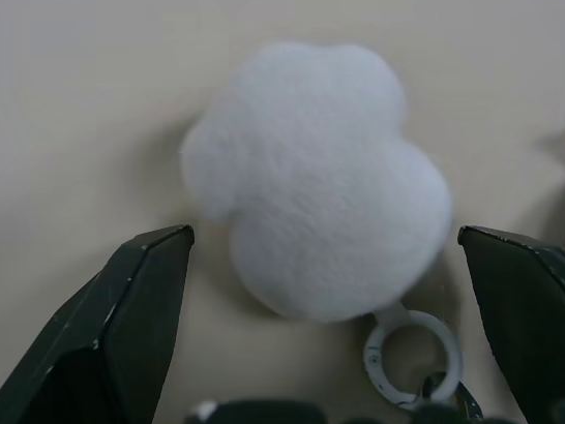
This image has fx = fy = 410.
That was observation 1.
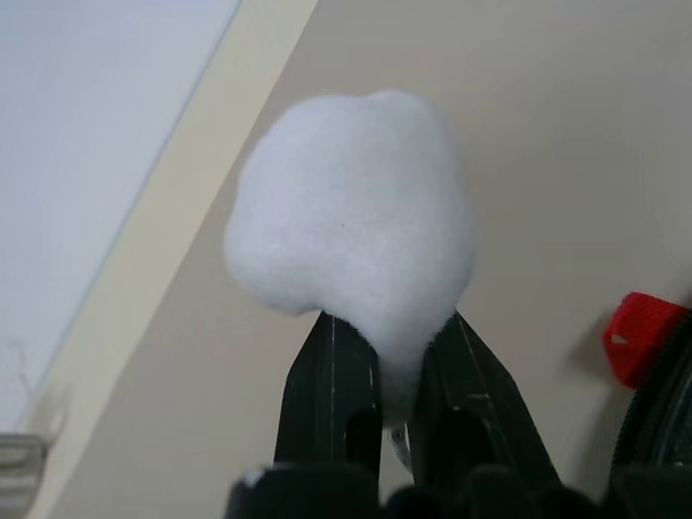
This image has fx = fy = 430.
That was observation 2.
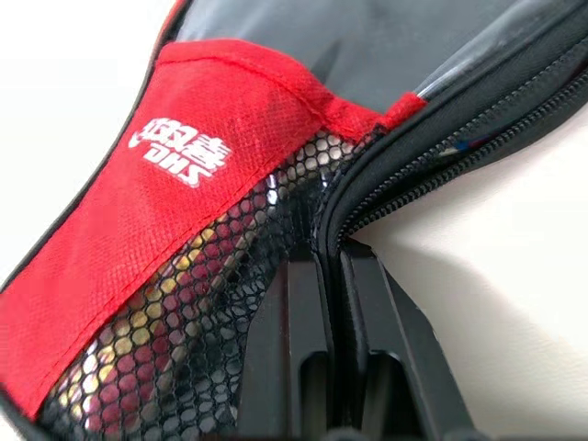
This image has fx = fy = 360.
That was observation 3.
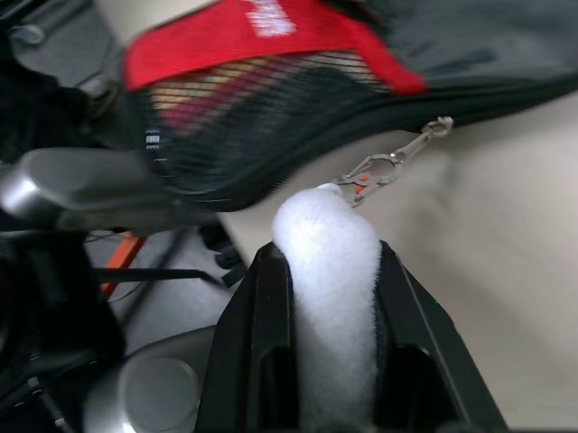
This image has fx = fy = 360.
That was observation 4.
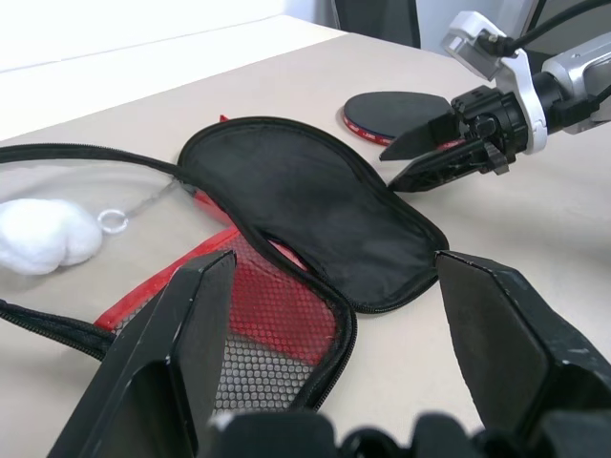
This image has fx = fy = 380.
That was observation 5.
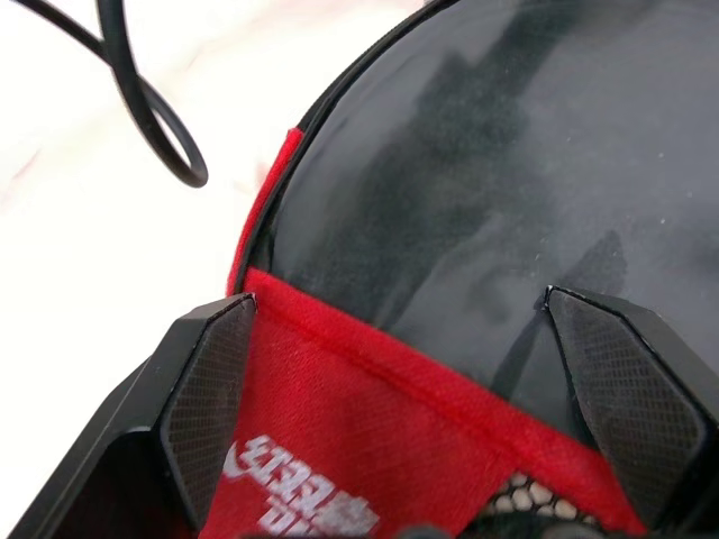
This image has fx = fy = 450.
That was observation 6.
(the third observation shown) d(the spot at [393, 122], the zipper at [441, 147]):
12 millimeters
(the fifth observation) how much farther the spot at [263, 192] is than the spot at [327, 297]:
96 millimeters
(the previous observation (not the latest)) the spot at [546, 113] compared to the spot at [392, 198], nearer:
the spot at [546, 113]
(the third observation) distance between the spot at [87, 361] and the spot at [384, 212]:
83 millimeters
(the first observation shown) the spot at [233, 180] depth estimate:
78 millimeters
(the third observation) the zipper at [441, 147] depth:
83 millimeters
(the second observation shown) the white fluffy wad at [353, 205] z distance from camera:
68 millimeters
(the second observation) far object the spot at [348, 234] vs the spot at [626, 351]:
the spot at [626, 351]
